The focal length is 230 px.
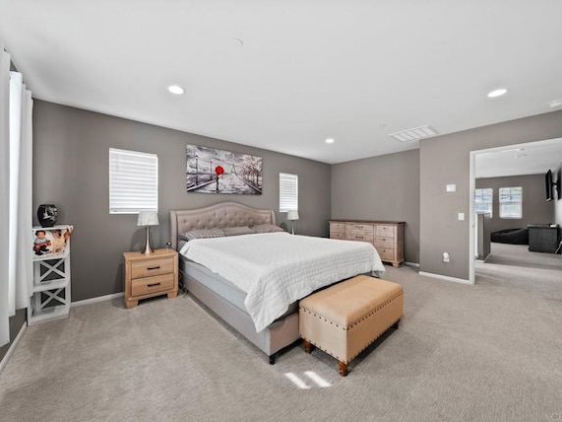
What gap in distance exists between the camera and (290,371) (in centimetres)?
188

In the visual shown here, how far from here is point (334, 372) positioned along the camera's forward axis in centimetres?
188

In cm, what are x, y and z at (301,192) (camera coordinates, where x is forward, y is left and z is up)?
(613, -52, 48)

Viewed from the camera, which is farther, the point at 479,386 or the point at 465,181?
the point at 465,181

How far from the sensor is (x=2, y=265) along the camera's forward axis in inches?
58.8

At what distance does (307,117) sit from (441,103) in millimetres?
1744

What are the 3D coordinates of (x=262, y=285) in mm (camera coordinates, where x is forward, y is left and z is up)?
(1981, 165, -634)

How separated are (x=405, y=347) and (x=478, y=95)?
3.00 meters

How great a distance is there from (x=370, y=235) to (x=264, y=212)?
2.59 m

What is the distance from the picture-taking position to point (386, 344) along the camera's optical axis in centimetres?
225

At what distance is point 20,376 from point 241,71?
3.20m

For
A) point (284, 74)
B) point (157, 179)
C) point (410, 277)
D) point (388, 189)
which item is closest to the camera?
point (284, 74)

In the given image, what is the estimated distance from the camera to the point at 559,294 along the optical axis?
3567 mm

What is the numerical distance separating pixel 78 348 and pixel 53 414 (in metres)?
0.82

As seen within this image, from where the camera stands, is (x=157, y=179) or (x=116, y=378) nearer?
(x=116, y=378)

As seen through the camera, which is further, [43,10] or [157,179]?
[157,179]

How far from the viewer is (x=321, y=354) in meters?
2.12

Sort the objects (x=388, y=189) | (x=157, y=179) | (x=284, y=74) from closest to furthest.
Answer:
(x=284, y=74) < (x=157, y=179) < (x=388, y=189)

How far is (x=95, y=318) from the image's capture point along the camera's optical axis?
2.70 m

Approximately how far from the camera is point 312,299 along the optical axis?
6.93 ft

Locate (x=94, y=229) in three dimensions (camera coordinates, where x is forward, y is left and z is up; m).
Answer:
(3.20, 2.63, -0.26)

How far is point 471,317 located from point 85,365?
3978 millimetres

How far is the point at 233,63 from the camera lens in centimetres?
220
